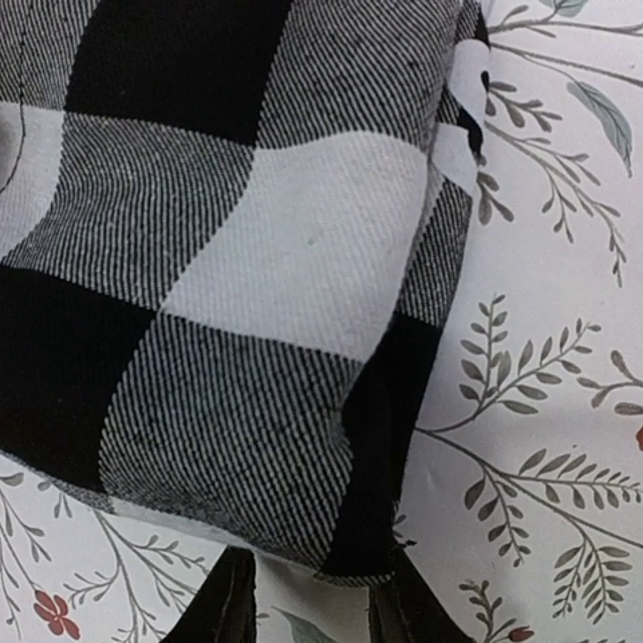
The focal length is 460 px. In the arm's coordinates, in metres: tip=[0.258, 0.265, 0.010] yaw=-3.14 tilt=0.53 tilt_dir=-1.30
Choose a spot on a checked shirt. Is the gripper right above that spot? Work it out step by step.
Checked shirt: at (196, 267)
Spot straight below the gripper: (313, 546)
Error right in the image ≈ -0.014 m
Error up in the image ≈ 0.060 m
Image right, in the arm's axes = (cos(yaw), sin(yaw)) = (cos(-3.14), sin(-3.14)) = (-1.000, -0.002)
Image up, in the arm's axes = (-sin(yaw), cos(yaw)) = (0.002, -1.000)
Move = error right × image right + error up × image up = -0.014 × (-1.000, -0.002) + 0.060 × (0.002, -1.000) = (0.014, -0.060) m
Goal = tip + move = (0.258, 0.265) + (0.014, -0.060) = (0.272, 0.205) m
Distance to move = √(0.014² + (-0.060)²) = 0.062 m
Lined up (within 0.02 m)? 0.062 ≥ 0.02, so no
